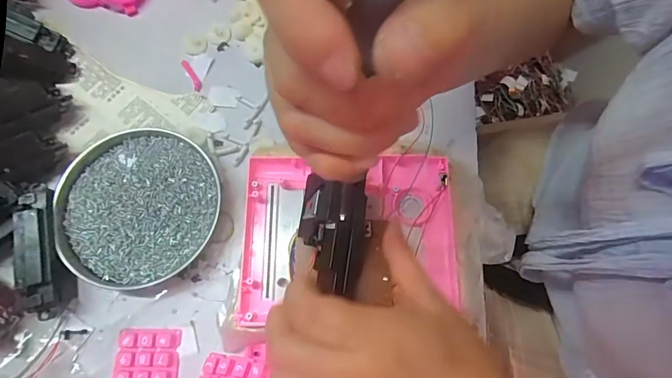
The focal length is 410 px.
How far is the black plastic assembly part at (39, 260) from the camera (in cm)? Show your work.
Opposite edges: (33, 188), (42, 319)
Real size: about 10.5 cm
Size in the image = sqrt((42 - 33)^2 + (319 - 188)^2) = 131 px
Distance = focal length * real size / size in the image = 410 * 10.5 / 131 = 32.9 cm
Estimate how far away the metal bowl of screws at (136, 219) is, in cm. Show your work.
Opposite edges: (53, 209), (220, 209)
Real size: about 14.4 cm
Size in the image = 220 - 53 = 167 px
Distance = focal length * real size / size in the image = 410 * 14.4 / 167 = 35.4 cm
